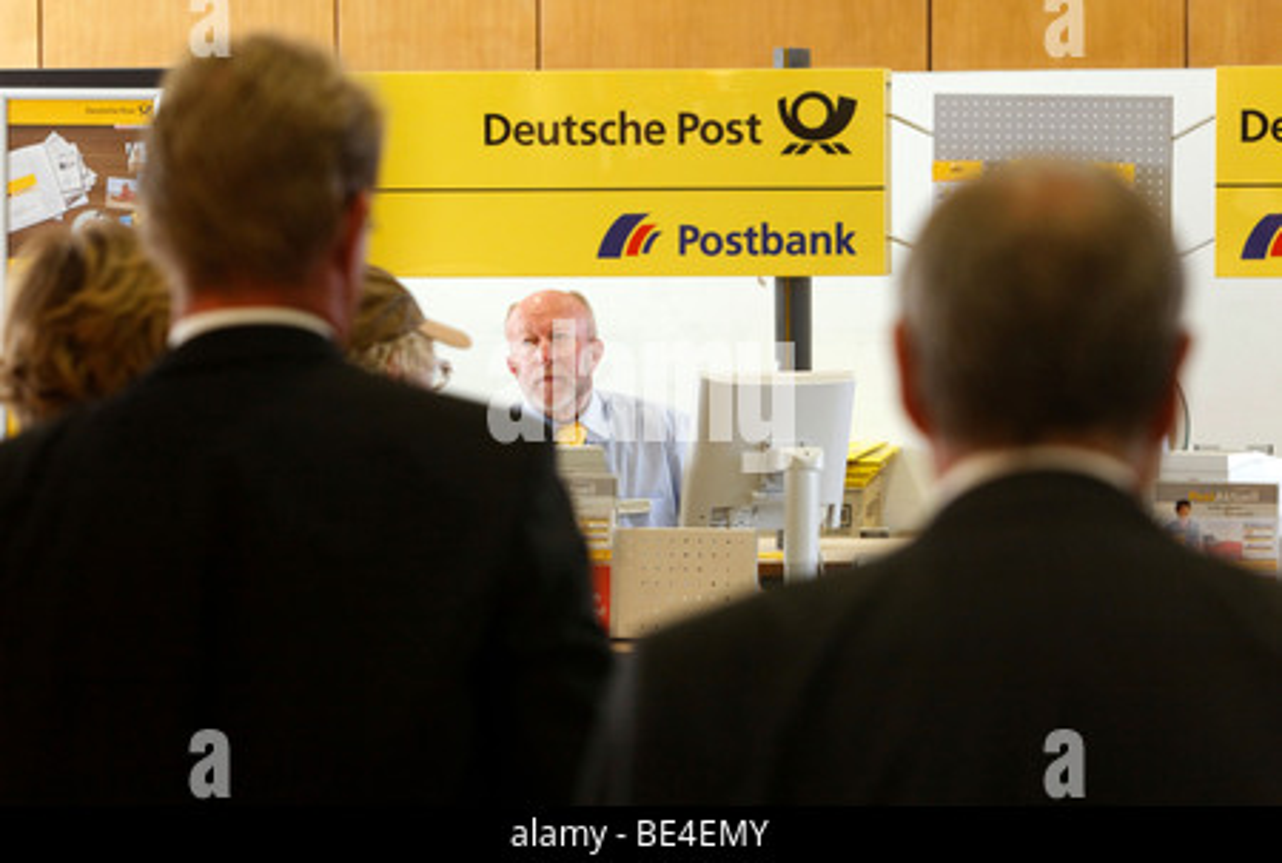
Between the computer monitor at (770, 454) and the yellow deutsche post sign at (633, 172), what's the distance? Use meters. Tell me briefly. -> ~0.55 m
